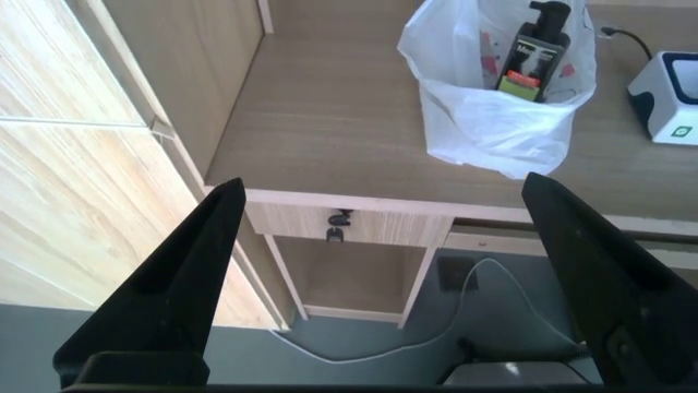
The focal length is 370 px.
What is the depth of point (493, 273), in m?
1.093
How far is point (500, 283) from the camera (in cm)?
107.7
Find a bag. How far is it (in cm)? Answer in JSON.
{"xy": [495, 131], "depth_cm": 38.6}
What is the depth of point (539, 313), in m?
1.024
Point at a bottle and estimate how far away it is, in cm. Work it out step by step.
Location: (541, 43)
Opposite edges: (514, 39), (560, 59)
Span in the image = √((560 − 514)² + (59 − 39)²) = 50 px
Physical span ≈ 5.9 cm
Distance from the camera = focal length × physical span ÷ span in the image = 370 × 5.9 ÷ 50 = 43.7 cm
